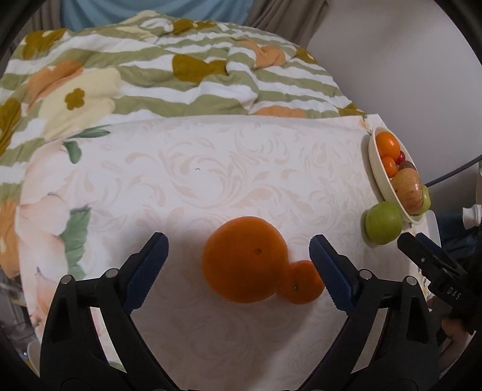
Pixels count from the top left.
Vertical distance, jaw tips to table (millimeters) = 19
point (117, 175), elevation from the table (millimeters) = 0
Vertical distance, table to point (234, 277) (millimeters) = 43
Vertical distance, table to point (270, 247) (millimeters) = 46
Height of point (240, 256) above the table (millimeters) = 46
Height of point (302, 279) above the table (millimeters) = 29
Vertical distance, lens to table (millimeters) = 146
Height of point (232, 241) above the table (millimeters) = 44
